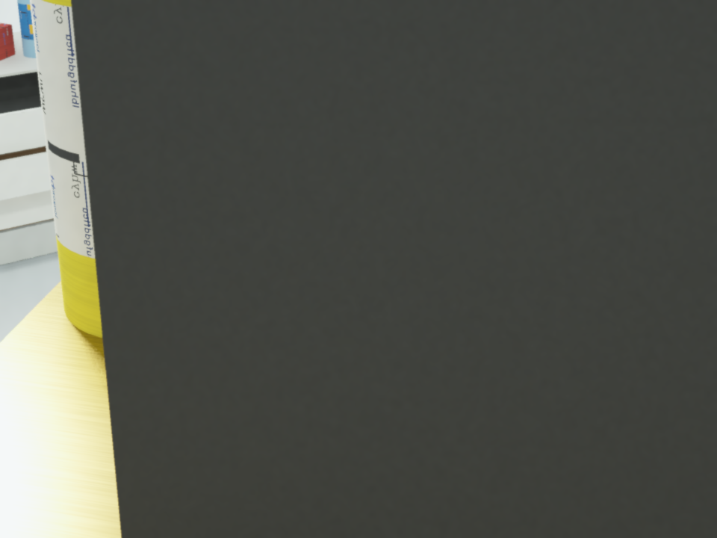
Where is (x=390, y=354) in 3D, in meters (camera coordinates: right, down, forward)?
(0.009, 0.024, 0.324)

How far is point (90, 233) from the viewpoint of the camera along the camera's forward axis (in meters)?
0.492

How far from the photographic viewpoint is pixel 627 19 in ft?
0.880

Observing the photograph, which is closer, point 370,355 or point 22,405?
point 370,355

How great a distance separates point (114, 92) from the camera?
1.005ft

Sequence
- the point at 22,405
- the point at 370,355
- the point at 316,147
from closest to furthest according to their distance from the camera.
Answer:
1. the point at 316,147
2. the point at 370,355
3. the point at 22,405

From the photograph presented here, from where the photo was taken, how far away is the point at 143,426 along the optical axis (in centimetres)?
35.5

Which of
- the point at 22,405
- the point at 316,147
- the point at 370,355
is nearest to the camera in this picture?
the point at 316,147

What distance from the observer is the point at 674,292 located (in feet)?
0.972

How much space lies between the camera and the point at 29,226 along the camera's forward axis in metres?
2.491

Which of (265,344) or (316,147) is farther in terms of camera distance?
(265,344)

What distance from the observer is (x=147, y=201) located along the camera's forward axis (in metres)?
0.319

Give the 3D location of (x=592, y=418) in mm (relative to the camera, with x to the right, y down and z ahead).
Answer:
(65, 42, 318)

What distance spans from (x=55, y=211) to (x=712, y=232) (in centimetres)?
31.3

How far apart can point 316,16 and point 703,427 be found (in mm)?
152

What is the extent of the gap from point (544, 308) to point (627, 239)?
0.030 m

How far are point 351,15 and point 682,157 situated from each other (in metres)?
0.089

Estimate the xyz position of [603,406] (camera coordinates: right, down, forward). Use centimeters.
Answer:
(6.8, 3.8, 31.6)

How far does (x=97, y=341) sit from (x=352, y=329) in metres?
0.222

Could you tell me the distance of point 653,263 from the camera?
0.964ft

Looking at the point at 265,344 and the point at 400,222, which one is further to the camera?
the point at 265,344

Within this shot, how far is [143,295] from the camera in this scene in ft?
1.094

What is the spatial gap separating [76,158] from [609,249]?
26.2 cm
